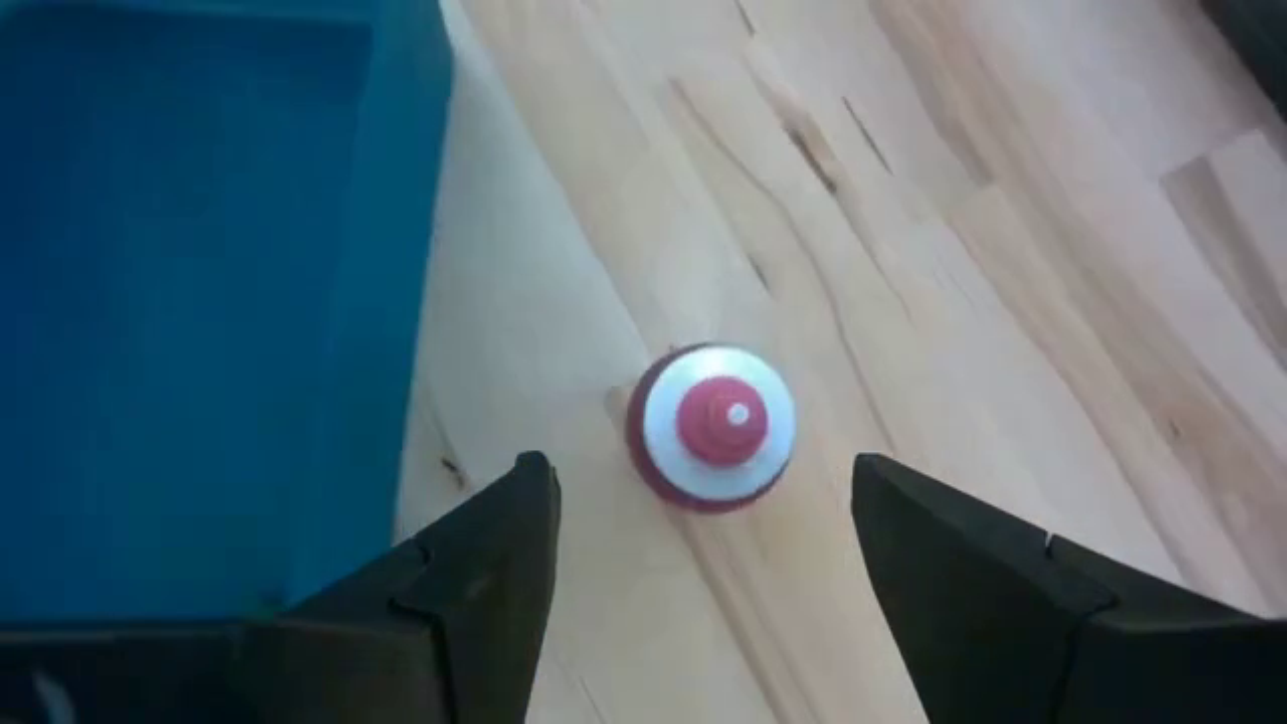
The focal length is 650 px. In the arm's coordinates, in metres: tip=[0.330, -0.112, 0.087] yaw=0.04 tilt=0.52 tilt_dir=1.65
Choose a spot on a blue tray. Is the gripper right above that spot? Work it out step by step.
Blue tray: pixel (222, 129)
Spot straight below the gripper: (686, 475)
Offset right in the picture ≈ -0.162 m
Offset up in the picture ≈ 0.120 m
Picture right, in the arm's axes = (cos(yaw), sin(yaw)) = (cos(0.04), sin(0.04)) = (0.999, 0.040)
Picture up, in the arm's axes = (-sin(yaw), cos(yaw)) = (-0.040, 0.999)
Move = offset right × picture right + offset up × picture up = -0.162 × (0.999, 0.040) + 0.120 × (-0.040, 0.999) = (-0.167, 0.113) m
New position = tip + move = (0.330, -0.112) + (-0.167, 0.113) = (0.163, 0.001) m
Distance to move = √((-0.167)² + 0.113²) = 0.202 m
Lined up (within 0.02 m)? 0.202 ≥ 0.02, so no
